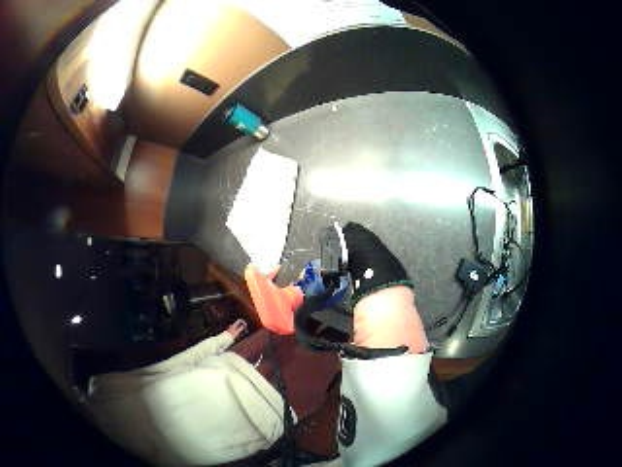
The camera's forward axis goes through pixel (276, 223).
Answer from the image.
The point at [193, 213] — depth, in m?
I'd estimate 1.057 m.

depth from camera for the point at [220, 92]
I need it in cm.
40.4 cm, roughly.

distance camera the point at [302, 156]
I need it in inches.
It's about 16.9 in away.

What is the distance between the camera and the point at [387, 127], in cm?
Somewhere near 25.5 cm.

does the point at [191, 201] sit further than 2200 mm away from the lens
no

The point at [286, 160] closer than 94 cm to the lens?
yes

